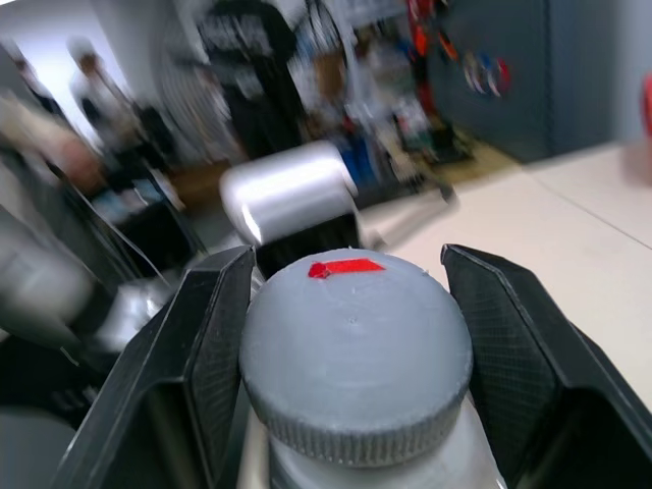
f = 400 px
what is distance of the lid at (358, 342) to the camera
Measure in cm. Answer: 7.5 centimeters
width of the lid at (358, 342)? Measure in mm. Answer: 43 millimeters
